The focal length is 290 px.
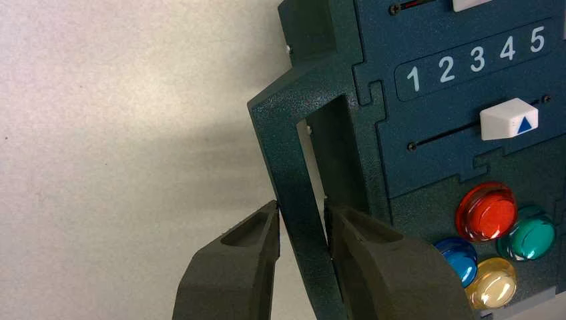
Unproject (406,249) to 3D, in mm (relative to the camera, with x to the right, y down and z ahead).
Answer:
(36, 25, 83)

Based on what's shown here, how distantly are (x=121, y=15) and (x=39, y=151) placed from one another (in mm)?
97

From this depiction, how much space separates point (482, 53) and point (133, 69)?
180 mm

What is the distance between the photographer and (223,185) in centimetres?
20.4

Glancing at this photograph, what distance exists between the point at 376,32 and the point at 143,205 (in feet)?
0.578

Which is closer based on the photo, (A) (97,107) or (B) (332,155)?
(B) (332,155)

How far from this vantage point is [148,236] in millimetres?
204

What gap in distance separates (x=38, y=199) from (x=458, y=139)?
24.3 cm

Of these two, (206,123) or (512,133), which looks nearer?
(512,133)

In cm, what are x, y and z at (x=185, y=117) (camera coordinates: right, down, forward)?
(-6.2, -2.8, 18.6)

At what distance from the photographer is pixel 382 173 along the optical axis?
12.7cm

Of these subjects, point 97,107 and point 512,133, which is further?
point 97,107

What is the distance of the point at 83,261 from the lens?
20.0cm

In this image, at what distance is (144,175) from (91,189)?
34 mm

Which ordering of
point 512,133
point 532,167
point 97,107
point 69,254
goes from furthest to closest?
point 69,254
point 97,107
point 532,167
point 512,133

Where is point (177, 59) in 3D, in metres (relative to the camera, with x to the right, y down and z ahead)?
(-0.063, -0.062, 0.175)

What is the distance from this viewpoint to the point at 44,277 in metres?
0.197

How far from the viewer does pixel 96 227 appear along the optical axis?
7.67 inches

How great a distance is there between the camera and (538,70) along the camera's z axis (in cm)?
12.8

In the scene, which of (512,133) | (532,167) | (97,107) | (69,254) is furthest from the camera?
(69,254)

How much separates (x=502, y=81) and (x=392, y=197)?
0.070 meters

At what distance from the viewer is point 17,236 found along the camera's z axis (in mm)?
186

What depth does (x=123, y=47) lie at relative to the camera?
16.8 cm
